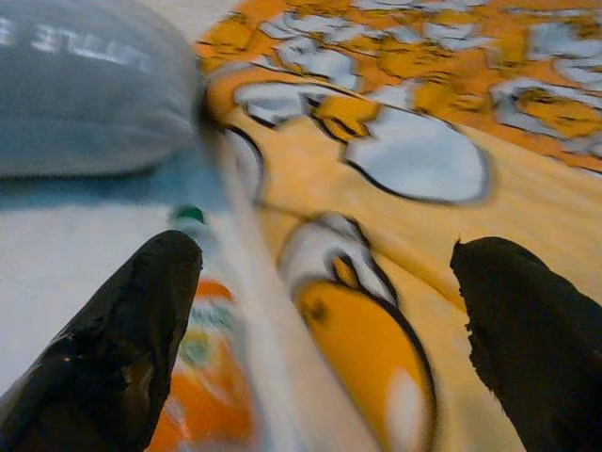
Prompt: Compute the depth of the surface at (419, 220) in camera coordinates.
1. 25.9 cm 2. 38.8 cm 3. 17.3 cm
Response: 1.

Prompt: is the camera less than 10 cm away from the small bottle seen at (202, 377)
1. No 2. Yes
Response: 1.

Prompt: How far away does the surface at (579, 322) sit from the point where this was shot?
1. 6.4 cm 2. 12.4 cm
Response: 1.

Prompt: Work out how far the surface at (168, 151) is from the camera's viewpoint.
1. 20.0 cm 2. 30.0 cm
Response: 2.

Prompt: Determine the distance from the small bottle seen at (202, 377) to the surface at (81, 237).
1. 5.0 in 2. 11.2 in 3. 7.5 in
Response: 3.

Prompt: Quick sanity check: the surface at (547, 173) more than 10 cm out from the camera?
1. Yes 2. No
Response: 1.

